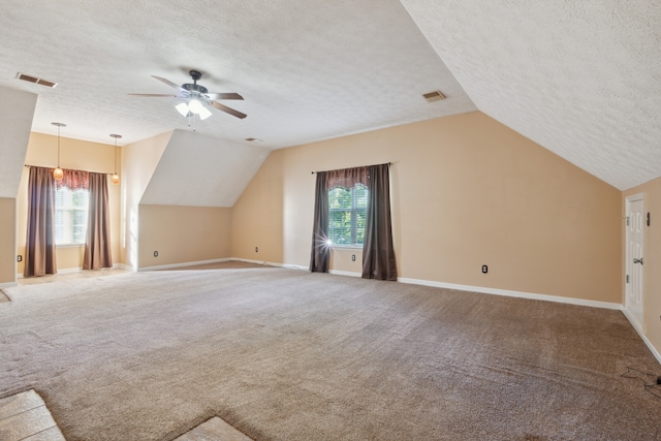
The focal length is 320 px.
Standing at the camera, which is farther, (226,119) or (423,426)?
(226,119)

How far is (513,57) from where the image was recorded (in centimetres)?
228

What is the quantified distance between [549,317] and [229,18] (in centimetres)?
451

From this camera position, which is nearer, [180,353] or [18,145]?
[180,353]

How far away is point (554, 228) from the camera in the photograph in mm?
4406

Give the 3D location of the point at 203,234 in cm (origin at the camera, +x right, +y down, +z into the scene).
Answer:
(-316, 36, 802)

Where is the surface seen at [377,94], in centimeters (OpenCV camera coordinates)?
(62, -166, 423)

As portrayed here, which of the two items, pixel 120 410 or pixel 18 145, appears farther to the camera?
pixel 18 145

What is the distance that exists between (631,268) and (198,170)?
7293 mm

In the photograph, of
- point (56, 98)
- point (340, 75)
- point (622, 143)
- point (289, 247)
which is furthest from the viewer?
point (289, 247)

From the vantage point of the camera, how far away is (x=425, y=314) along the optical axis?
152 inches

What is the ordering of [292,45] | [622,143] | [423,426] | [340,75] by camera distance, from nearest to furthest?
[423,426] < [622,143] < [292,45] < [340,75]

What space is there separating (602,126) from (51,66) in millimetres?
5213

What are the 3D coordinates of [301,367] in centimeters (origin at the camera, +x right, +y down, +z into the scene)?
(-23, 116, 254)

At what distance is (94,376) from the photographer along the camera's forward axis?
2.36 metres

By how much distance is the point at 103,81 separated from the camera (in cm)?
381

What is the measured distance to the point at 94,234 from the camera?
6883 millimetres

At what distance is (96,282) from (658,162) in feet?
24.5

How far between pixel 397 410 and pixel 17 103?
5.68 meters

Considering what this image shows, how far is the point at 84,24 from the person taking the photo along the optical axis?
8.84ft

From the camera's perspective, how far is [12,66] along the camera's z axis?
3.43m

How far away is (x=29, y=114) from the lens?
4371 mm

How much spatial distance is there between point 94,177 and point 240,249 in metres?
3.52
